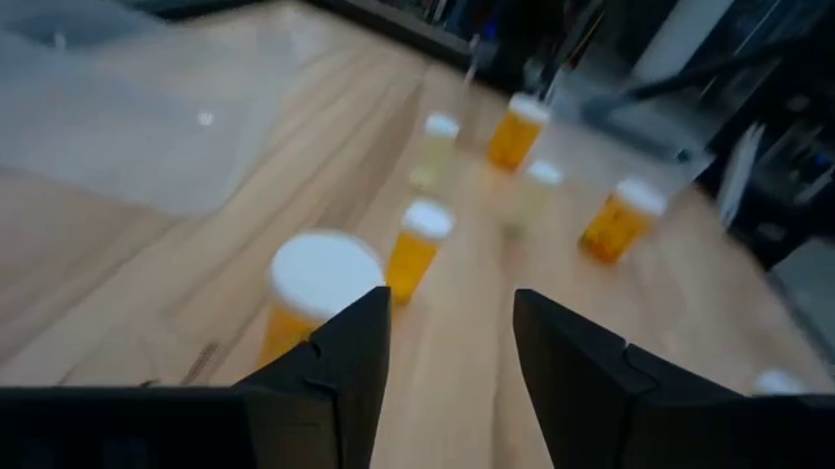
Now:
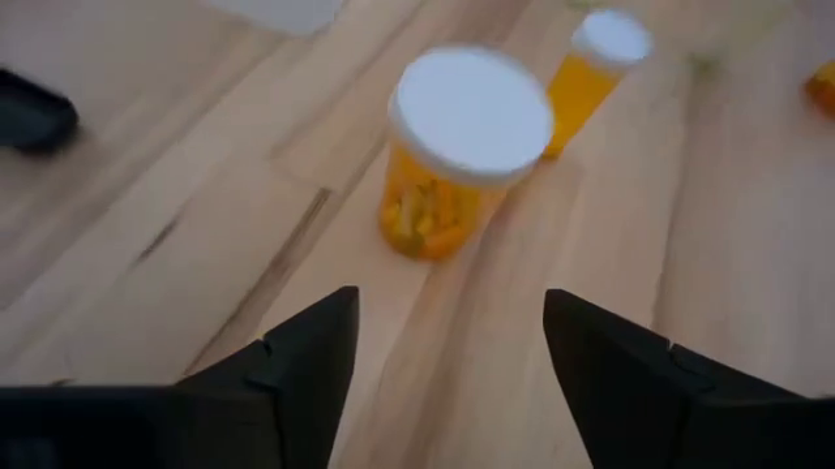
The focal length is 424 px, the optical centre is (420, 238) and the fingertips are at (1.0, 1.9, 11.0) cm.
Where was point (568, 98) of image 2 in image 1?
[407, 262]
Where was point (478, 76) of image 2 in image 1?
[333, 252]
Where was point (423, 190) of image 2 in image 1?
[298, 336]
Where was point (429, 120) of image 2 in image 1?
[300, 285]
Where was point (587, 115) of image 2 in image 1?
[421, 272]
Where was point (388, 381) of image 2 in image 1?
out of view
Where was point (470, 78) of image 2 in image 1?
[328, 254]
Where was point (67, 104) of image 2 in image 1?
out of view
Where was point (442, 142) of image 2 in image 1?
[310, 299]
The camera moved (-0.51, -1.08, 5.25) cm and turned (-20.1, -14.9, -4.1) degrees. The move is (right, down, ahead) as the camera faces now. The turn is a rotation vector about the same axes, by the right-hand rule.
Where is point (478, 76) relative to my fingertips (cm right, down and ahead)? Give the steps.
In image 1: (333, 252)
Lens distortion: small
With the camera's turn undone = (333, 252) rotated by (20.1, 14.9, 4.1) degrees = (449, 96)
Shift in x = 449 - 478 = -29 px
Pixels from centre = 449 - 420 = 29 px
Depth = (focal length * move right - pixels from centre * move ahead) / shift = (424 * (-0.51) - 29 * 5.25) / (-29) = (-216.24 - 152.25) / (-29) = -368.49 / (-29) = 12.7 cm
Right of the camera = (x - centre x) * depth / focal length = (478 - 420) * 12.7 / 424 = 1.7 cm
Down from the camera = (y - centre y) * depth / focal length = (76 - 238) * 12.7 / 424 = -4.9 cm
Offset = (right, down, depth) - fingertips = (1.7, -4.9, 12.7) - (1.0, 1.9, 11.0) = (0.7, -6.8, 1.7) cm
Is that point where the fingertips would close? no
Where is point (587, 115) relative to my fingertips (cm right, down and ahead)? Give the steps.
In image 1: (421, 272)
Lens distortion: small
With the camera's turn undone = (421, 272) rotated by (20.1, 14.9, 4.1) degrees = (540, 122)
Shift in x = 540 - 587 = -47 px
Pixels from centre = 540 - 420 = 120 px
Depth = (focal length * move right - pixels from centre * move ahead) / shift = (424 * (-0.51) - 120 * 5.25) / (-47) = (-216.24 - 630) / (-47) = -846.24 / (-47) = 18.0 cm
Right of the camera = (x - centre x) * depth / focal length = (587 - 420) * 18.0 / 424 = 7.1 cm
Down from the camera = (y - centre y) * depth / focal length = (115 - 238) * 18.0 / 424 = -5.2 cm
Offset = (right, down, depth) - fingertips = (7.1, -5.2, 18.0) - (1.0, 1.9, 11.0) = (6.1, -7.1, 7.0) cm
Is that point where the fingertips would close? no
